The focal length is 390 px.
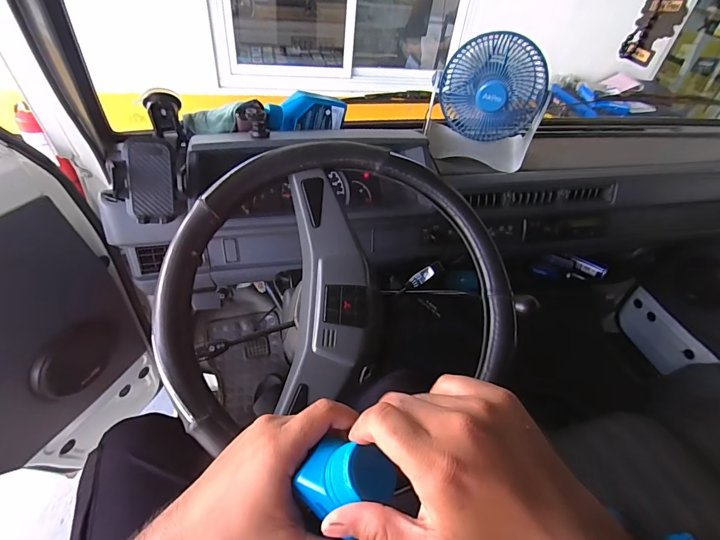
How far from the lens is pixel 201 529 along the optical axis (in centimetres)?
23.7

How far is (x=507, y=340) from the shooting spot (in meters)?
0.456

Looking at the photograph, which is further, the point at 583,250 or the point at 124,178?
the point at 583,250

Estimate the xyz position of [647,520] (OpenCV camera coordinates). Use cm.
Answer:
(40.4, 35.3, 55.2)

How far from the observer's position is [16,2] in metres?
0.396

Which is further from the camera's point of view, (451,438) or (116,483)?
(116,483)

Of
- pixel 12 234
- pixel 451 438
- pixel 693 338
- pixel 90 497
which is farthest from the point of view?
pixel 693 338

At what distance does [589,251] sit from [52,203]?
1188 millimetres

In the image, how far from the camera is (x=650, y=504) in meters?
0.572

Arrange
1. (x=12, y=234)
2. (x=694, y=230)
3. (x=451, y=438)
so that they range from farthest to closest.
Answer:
(x=694, y=230)
(x=12, y=234)
(x=451, y=438)

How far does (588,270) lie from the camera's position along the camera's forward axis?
42.29 inches

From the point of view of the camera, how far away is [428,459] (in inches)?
7.65

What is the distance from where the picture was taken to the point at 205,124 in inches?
27.17

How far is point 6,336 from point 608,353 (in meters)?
1.562

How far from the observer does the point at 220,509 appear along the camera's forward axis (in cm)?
23.8

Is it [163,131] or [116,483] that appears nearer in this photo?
[116,483]

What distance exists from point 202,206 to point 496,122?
55.4 centimetres

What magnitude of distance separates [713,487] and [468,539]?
686 millimetres

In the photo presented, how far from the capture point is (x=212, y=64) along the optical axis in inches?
96.10

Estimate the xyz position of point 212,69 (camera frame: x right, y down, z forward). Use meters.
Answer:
(-0.928, -1.262, 2.468)

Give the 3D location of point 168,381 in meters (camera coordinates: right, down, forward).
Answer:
(-0.184, 0.107, 0.377)

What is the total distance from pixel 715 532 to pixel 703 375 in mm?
726

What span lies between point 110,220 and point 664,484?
35.99 inches
